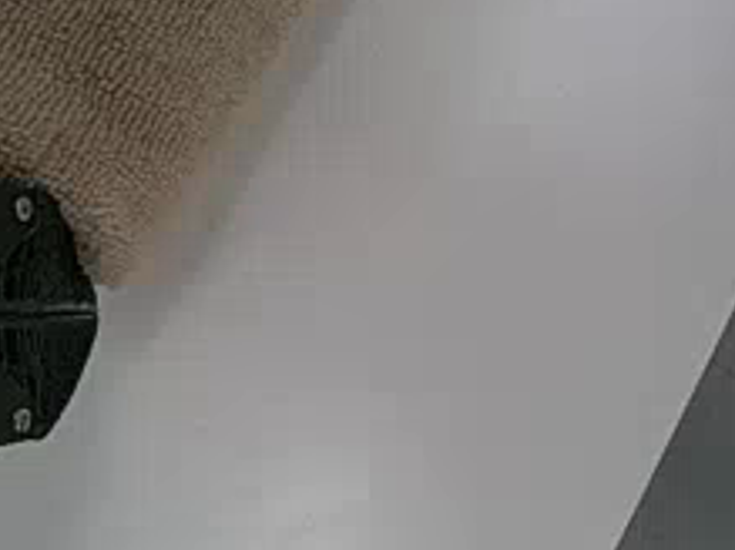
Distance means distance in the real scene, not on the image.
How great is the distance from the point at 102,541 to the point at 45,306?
0.357 feet

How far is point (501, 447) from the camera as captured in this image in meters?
0.304

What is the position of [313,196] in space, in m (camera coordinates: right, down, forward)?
(-0.019, -0.026, 0.248)

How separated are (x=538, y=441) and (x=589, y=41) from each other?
0.536 ft

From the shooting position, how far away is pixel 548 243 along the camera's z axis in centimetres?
29.5

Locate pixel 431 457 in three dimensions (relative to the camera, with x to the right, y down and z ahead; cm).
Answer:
(2.5, 7.3, 28.9)

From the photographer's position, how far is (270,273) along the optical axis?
246 mm

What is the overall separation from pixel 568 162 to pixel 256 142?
12.8 cm

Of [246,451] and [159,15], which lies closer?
[159,15]

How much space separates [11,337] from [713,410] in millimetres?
1714

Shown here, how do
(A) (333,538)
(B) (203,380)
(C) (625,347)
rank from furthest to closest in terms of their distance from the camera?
(C) (625,347) > (A) (333,538) > (B) (203,380)

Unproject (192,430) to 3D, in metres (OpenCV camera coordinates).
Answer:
(-0.059, 0.053, 0.243)

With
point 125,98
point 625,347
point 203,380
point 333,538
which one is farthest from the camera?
point 625,347

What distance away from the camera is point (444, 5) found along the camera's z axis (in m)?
0.256

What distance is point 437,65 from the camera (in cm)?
25.9

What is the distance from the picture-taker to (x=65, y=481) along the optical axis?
22.6 centimetres

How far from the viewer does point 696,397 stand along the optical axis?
1591 millimetres

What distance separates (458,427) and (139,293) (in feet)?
0.453

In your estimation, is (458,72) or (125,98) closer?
(125,98)

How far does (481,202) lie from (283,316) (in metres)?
0.087

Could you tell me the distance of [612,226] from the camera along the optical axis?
1.014 ft

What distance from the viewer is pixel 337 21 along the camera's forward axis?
240mm

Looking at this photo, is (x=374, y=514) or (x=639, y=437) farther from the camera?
(x=639, y=437)
